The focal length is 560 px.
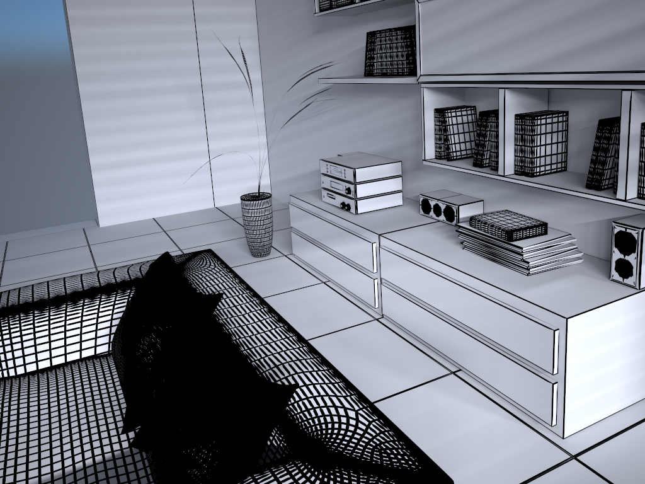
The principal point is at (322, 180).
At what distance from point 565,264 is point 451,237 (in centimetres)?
59

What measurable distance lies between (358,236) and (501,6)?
1.36 meters

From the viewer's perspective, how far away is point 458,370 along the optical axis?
2373 mm

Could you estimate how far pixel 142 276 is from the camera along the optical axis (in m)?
2.16

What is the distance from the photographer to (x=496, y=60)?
2269mm

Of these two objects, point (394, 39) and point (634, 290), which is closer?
point (634, 290)

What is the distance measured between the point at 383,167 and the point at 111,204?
290cm

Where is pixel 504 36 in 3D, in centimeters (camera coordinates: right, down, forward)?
(73, -57, 221)

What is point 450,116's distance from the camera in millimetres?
2747

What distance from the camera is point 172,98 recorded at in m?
5.11

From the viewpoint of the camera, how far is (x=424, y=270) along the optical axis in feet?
8.08

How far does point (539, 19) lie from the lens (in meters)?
2.05

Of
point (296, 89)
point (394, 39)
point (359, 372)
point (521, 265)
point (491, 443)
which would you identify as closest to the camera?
point (491, 443)

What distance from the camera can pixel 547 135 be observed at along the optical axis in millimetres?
2294

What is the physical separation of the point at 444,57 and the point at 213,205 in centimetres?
342

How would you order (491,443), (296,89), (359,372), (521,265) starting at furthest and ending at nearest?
1. (296,89)
2. (359,372)
3. (521,265)
4. (491,443)

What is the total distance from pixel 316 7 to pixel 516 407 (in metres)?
2.65

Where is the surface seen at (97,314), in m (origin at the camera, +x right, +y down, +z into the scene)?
(-0.84, 0.50, 2.07)

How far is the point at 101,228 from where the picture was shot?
496 centimetres

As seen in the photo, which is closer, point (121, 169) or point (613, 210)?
point (613, 210)

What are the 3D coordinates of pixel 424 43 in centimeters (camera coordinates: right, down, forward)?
(49, -66, 267)

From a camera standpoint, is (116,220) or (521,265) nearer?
(521,265)

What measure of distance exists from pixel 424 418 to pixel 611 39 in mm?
1481
